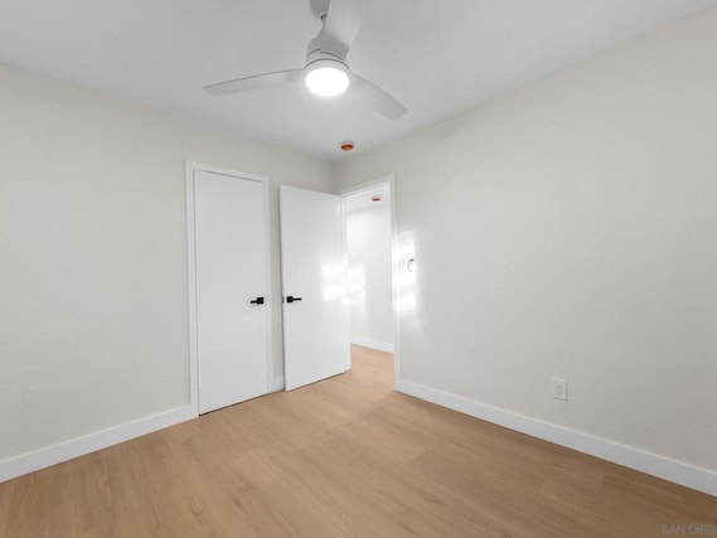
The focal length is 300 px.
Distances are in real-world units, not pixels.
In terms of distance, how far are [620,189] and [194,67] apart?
2629 millimetres

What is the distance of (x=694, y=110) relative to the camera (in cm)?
159

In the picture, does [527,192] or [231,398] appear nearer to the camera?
[527,192]

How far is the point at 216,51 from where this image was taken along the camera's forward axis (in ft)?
5.57

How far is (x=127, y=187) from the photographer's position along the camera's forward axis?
2.20 metres

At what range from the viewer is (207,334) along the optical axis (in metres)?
2.55

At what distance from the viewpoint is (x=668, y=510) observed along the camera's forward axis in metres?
1.46

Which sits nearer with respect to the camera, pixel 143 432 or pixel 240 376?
pixel 143 432

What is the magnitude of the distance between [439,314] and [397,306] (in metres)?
0.44

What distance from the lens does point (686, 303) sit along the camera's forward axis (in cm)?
163

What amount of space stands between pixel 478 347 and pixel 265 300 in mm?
1928

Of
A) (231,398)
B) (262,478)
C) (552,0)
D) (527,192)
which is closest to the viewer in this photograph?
(552,0)

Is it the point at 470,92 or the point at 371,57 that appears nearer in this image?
the point at 371,57

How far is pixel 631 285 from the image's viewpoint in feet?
5.84

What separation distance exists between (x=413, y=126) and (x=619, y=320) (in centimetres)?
208

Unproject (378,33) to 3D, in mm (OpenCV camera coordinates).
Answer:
(105, -1234, 1601)

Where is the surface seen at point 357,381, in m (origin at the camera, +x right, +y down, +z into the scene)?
(-0.02, 1.19, 3.24)

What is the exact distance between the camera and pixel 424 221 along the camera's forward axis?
2.75 metres

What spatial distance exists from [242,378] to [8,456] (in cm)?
142

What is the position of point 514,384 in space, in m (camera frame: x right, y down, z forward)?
(1.13, 0.84, 2.23)

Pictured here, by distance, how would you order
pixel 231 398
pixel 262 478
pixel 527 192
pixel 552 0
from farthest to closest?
pixel 231 398
pixel 527 192
pixel 262 478
pixel 552 0

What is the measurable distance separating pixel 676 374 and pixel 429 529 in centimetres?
153

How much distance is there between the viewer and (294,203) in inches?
123
